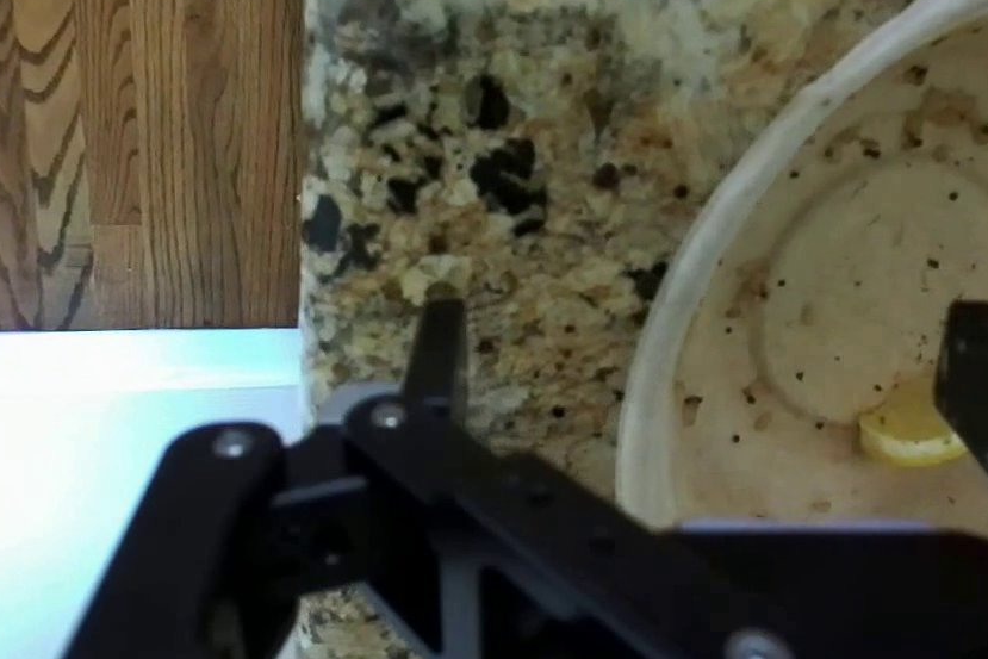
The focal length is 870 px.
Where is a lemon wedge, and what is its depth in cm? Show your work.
Pixel: (906, 434)
Endpoints: (890, 392), (921, 466)
Size in pixels = sqrt((921 - 890)**2 + (466 - 392)**2) = 80 px
True size ~ 2.3 cm
Distance from the camera = focal length * true size / size in pixels = 870 * 2.3 / 80 = 25.0 cm
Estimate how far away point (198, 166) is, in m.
1.07
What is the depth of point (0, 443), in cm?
97.3
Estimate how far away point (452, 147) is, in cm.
20.5
